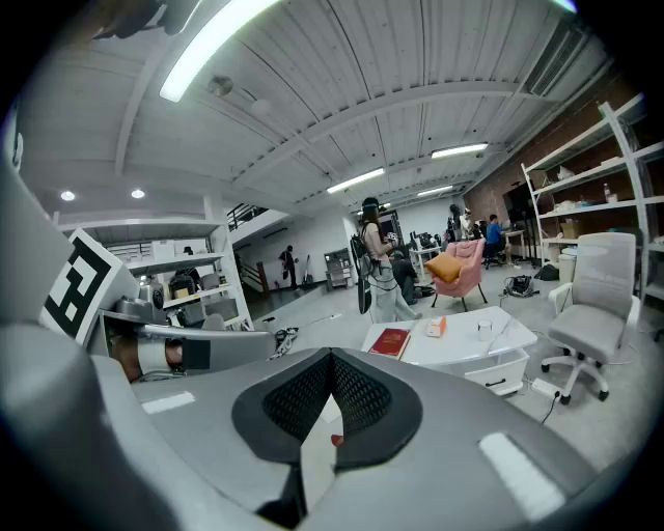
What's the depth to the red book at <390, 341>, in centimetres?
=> That's 82.7cm.
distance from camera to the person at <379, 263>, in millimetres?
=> 1569mm or so.
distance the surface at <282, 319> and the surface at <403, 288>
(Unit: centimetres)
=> Somewhere around 236.8cm.
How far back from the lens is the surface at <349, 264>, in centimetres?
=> I'd say 500.6cm.
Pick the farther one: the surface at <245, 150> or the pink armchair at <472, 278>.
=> It's the surface at <245, 150>.
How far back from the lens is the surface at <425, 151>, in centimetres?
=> Maybe 259.5cm.
